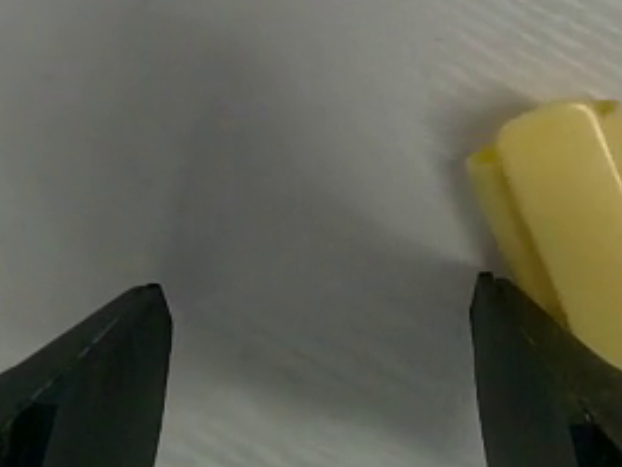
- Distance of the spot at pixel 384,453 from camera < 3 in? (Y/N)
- N.
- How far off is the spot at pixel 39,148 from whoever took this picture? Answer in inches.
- 5.9 in.
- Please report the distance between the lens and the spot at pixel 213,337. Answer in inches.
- 6.2 in.
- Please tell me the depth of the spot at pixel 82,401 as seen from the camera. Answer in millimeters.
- 108 mm.
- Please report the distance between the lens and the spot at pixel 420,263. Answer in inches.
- 5.8 in.
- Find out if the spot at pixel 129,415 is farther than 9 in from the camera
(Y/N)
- N.
